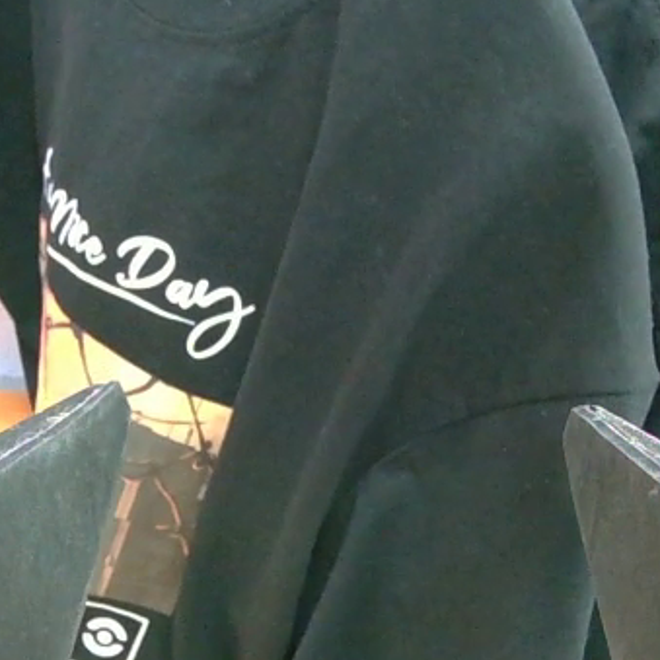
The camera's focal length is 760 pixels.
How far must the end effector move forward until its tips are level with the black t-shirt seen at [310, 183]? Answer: 9.2 cm in the pointing direction.
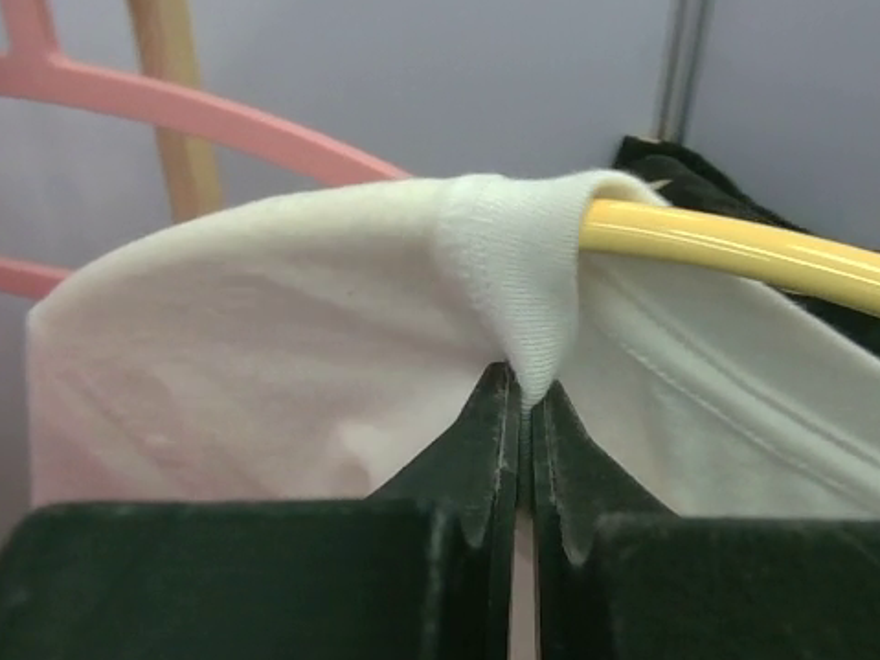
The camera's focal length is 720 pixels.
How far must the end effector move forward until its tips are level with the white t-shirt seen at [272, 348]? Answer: 0.9 cm in the pointing direction.
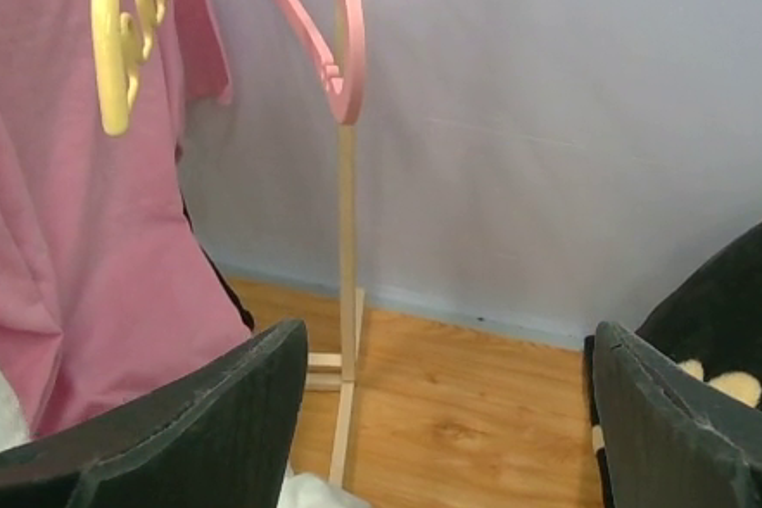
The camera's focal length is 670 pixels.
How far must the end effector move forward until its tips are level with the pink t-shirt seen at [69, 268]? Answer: 21.6 cm in the pointing direction.
